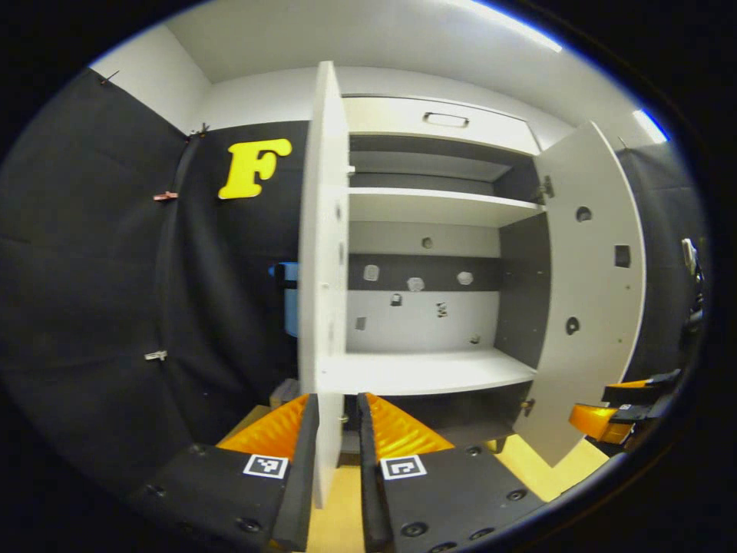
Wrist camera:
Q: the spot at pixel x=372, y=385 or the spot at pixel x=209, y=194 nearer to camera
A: spot at pixel x=372, y=385
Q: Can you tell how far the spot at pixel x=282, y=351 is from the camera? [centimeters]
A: 83.6
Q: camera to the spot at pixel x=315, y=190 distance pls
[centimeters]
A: 19.8
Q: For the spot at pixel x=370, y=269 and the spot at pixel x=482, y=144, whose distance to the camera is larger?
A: spot at pixel x=370, y=269
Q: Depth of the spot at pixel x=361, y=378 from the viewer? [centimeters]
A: 51.7
